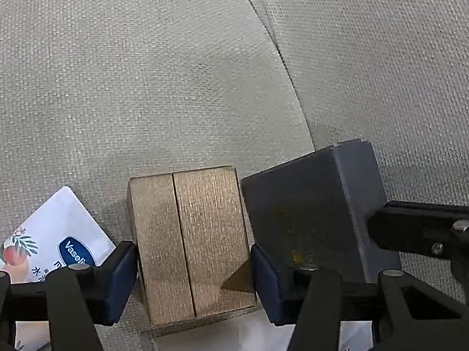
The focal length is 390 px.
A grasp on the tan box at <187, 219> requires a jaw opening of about 4.1 centimeters.
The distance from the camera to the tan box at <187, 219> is 14.4 centimeters.
